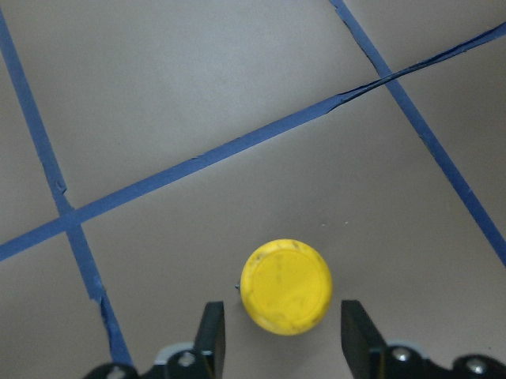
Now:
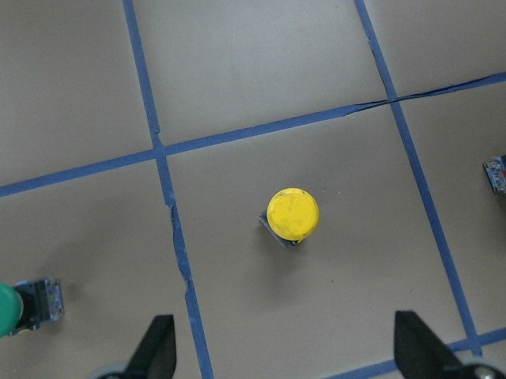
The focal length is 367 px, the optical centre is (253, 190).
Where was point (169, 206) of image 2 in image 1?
[97, 300]
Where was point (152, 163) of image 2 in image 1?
[61, 238]
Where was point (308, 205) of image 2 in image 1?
[310, 265]
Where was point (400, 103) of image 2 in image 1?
[399, 81]
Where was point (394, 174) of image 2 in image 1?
[417, 179]
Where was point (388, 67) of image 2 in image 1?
[370, 37]
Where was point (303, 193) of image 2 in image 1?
[295, 245]
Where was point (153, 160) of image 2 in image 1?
[63, 234]
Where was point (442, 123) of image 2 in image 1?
[462, 95]
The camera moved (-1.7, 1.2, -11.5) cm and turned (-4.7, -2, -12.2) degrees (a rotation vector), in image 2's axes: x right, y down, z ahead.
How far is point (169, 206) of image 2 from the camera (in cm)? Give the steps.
In image 1: (97, 300)
Lens distortion: small
Without the rotation = (97, 300) rotated by (4.7, 2, 12.2) degrees = (98, 234)
Parallax in x = 98 - 169 = -71 px
Pixels from centre = 98 - 253 = -155 px
Depth = (focal length × move right - pixels from centre × move ahead) / parallax = (367 × (-1.7) - (-155) × (-11.5)) / (-71) = (-623.9 - 1782.5) / (-71) = -2406.4 / (-71) = 33.9 cm
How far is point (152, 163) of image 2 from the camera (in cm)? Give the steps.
In image 1: (61, 238)
Lens distortion: small
Without the rotation = (61, 238) rotated by (4.7, 2, 12.2) degrees = (75, 168)
Parallax in x = 75 - 152 = -77 px
Pixels from centre = 75 - 253 = -178 px
Depth = (focal length × move right - pixels from centre × move ahead) / parallax = (367 × (-1.7) - (-178) × (-11.5)) / (-77) = (-623.9 - 2047) / (-77) = -2670.9 / (-77) = 34.7 cm
